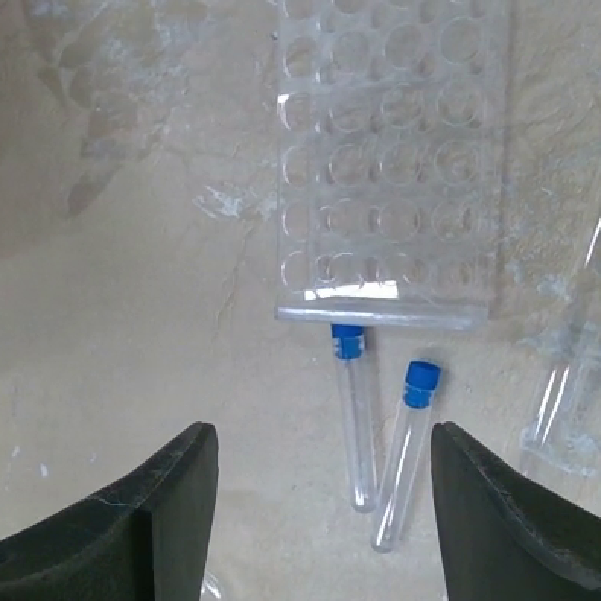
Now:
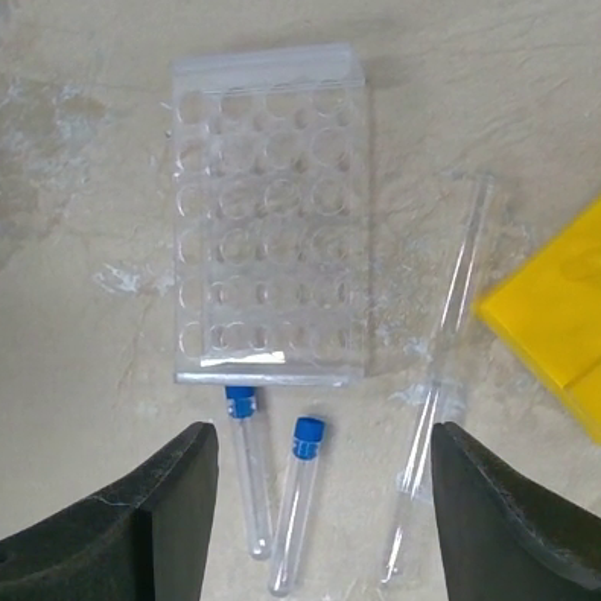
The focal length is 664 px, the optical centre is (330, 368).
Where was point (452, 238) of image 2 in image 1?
out of view
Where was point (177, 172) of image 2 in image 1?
[283, 80]
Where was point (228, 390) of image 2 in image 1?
[334, 328]
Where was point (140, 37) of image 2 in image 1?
out of view
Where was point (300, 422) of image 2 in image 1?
[412, 366]
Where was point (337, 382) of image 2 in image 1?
[456, 324]
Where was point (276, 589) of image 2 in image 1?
[378, 544]
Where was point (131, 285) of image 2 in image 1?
[233, 209]
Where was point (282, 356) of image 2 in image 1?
[395, 292]
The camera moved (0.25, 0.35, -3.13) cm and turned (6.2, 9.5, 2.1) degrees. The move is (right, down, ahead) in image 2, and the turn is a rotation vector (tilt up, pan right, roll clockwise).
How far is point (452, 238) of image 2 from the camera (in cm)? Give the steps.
Same point in image 1: out of view, so can't triangulate
Depth ≈ 28.0 cm
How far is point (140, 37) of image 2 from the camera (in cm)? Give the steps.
Same point in image 1: out of view, so can't triangulate
Depth ≈ 30.4 cm
